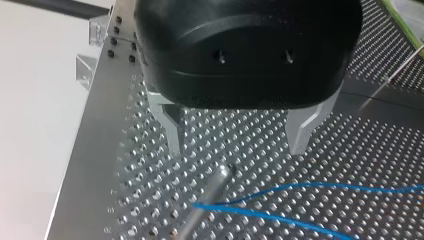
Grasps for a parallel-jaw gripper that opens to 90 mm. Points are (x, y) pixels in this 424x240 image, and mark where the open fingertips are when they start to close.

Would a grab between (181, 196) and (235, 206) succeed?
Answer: Yes

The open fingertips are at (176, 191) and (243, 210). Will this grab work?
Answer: Yes

